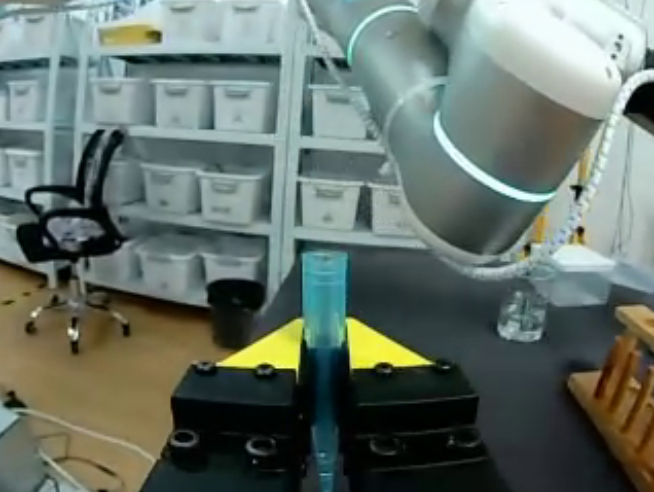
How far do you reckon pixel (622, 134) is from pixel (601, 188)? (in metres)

About 0.36 m, straight-line.

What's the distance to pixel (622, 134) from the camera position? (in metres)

2.15 m or so.

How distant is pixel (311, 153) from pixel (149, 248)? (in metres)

Approximately 0.99 m.

